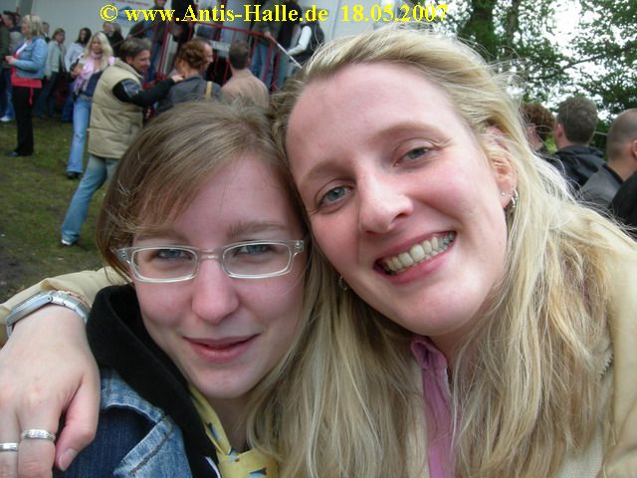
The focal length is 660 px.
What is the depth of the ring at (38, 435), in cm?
39.5
